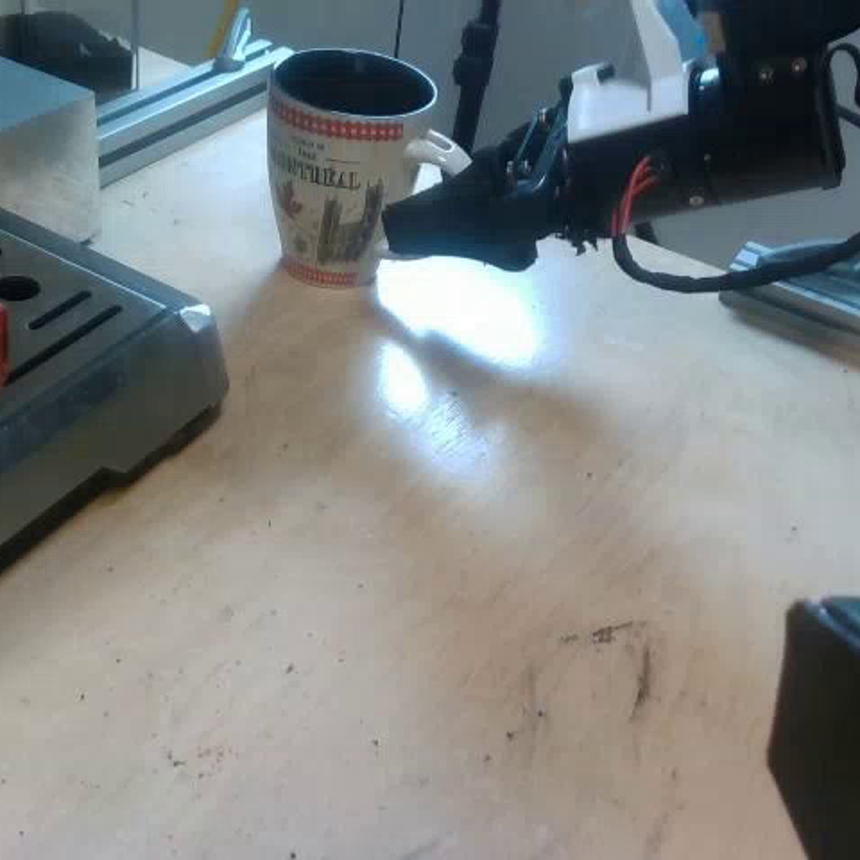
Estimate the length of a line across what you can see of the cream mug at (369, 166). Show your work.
Real span ≈ 11.4 cm
Edge pixels: (369, 52), (369, 282)
Apparent span = 282 − 52 = 230 px
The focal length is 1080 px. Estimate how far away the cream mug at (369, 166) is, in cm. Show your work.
Distance from the camera = focal length × real span ÷ apparent span = 1080 × 11.4 ÷ 230 = 53.5 cm
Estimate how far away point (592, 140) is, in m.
0.44
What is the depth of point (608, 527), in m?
0.45
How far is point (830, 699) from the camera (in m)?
0.11
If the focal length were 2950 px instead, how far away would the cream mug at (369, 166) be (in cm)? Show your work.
Distance from the camera = focal length × real span ÷ apparent span = 2950 × 11.4 ÷ 230 = 146.2 cm
